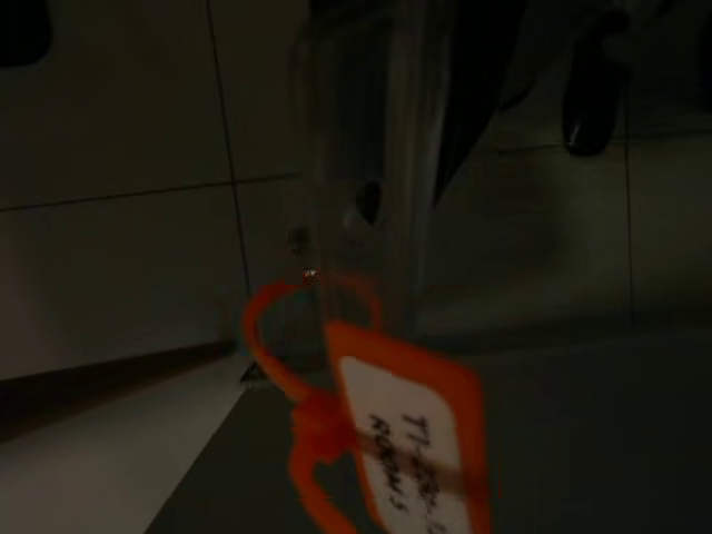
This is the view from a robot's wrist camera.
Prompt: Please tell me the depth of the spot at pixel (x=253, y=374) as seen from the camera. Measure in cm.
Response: Roughly 69.7 cm

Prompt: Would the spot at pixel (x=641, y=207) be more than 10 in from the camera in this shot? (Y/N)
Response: Y

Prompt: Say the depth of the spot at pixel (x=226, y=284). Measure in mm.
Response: Roughly 689 mm

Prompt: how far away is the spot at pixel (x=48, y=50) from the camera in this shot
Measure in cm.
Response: Roughly 64.1 cm

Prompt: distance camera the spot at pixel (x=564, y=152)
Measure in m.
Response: Roughly 0.636 m

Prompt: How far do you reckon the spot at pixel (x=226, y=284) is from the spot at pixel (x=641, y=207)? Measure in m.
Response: Roughly 0.638 m

